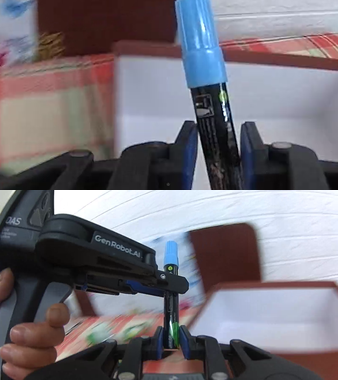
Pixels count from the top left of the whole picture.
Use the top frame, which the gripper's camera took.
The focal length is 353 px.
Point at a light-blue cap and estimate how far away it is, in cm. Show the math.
Location: (200, 41)
Edge pixels: (180, 44), (218, 37)
Span in the image = √((218 - 180)² + (44 - 37)²) = 39 px
Physical span ≈ 1.4 cm
Distance = focal length · physical span / span in the image = 353 · 1.4 / 39 = 12.7 cm
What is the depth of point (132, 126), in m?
0.356
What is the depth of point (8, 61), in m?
0.374
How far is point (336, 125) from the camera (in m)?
0.413
